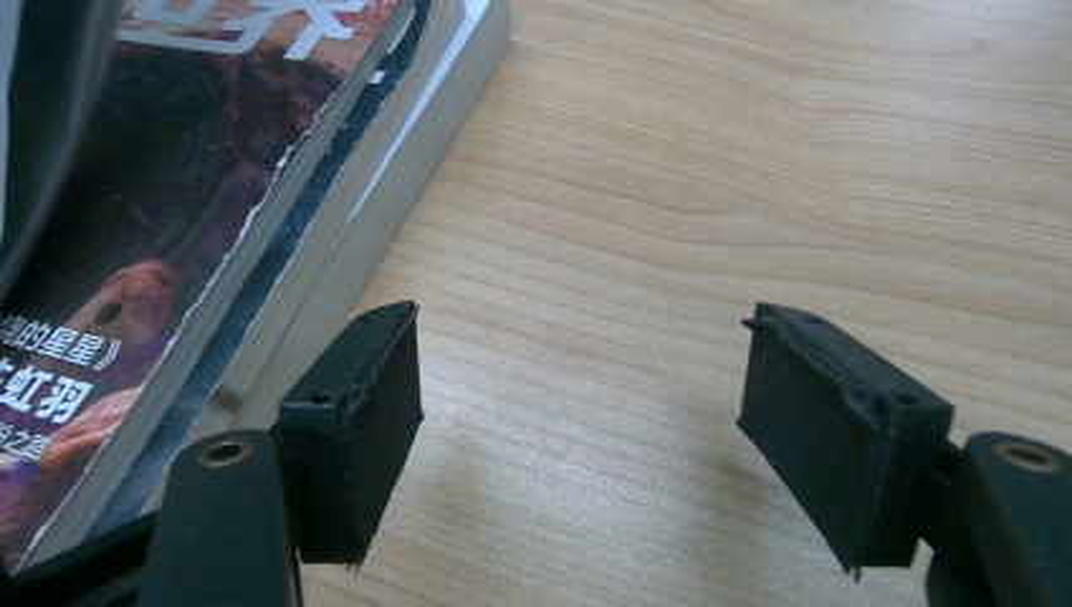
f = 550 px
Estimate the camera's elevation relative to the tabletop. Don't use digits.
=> twelve centimetres
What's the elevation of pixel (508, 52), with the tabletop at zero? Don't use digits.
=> zero centimetres
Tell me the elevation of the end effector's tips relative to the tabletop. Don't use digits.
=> two centimetres
